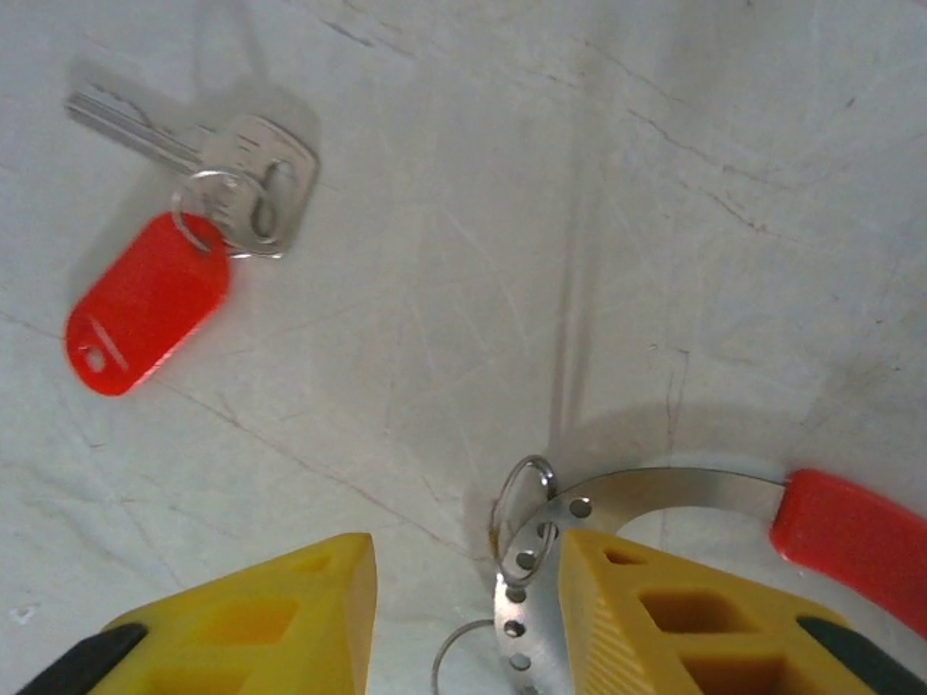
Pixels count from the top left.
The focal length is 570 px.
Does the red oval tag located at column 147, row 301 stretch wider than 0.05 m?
nope
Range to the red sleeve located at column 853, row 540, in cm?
9.8 cm
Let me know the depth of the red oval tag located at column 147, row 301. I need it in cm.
11.4 cm
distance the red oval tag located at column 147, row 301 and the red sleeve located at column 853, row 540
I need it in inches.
5.5 in
